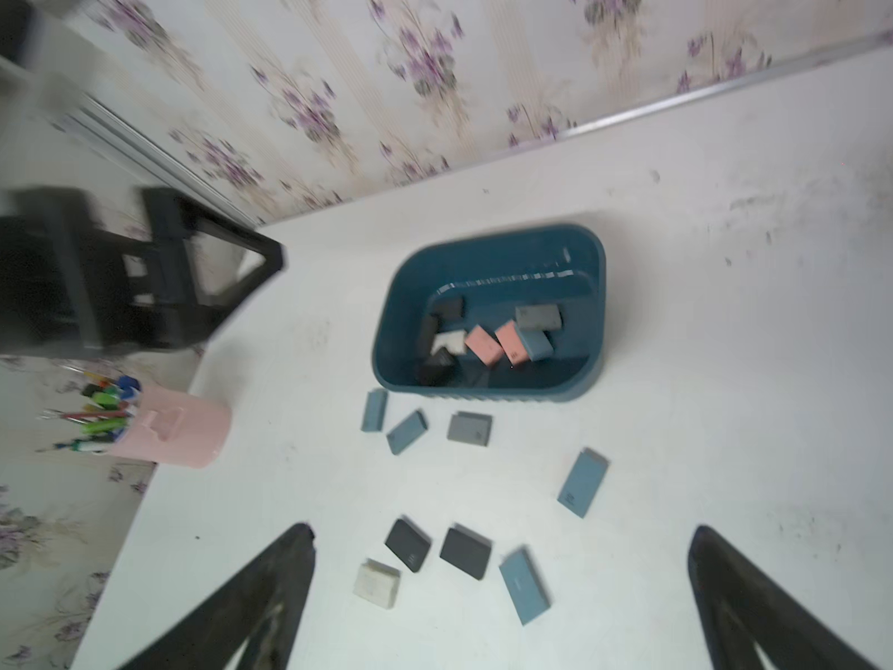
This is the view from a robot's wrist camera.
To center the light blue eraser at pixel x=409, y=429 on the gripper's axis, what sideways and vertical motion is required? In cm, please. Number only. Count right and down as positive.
-9.5, 18.6
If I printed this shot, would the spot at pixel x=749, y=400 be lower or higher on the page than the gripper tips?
higher
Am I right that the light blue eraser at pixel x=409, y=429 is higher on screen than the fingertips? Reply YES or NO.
YES
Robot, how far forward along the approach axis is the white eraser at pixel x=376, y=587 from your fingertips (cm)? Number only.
15.7
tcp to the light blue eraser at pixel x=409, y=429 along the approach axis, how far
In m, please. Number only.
0.265
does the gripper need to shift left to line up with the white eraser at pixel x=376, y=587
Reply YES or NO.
YES
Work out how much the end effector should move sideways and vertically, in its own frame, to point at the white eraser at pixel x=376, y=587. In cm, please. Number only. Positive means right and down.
-11.4, 27.6
